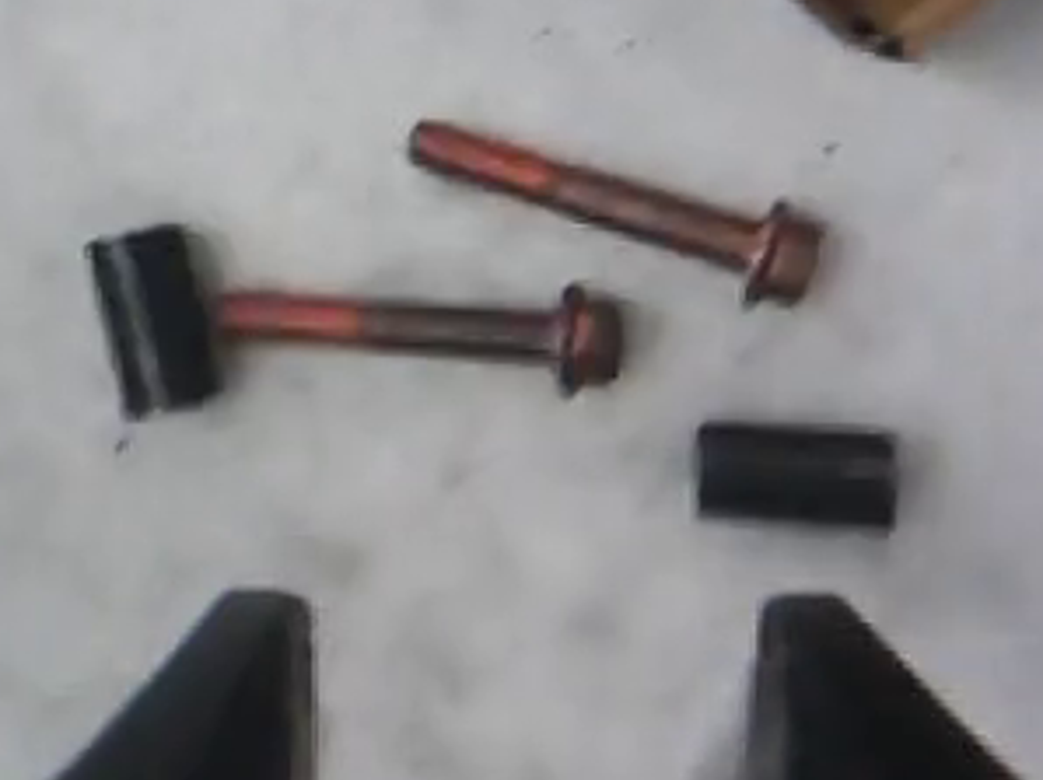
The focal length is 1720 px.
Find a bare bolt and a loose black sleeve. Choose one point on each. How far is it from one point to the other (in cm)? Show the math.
Bare bolt: pixel (610, 204), depth ≈ 29.8 cm
Loose black sleeve: pixel (792, 473), depth ≈ 29.1 cm
Gap in the image plane ≈ 5.5 cm
Depth gap = 29.8 - 29.1 = 0.7 cm
Total distance = √(gap in the image plane² + depth gap²) = √(5.5² + 0.7²) = 5.5 cm
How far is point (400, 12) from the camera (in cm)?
31.2
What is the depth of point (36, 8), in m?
0.321
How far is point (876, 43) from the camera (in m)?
0.264
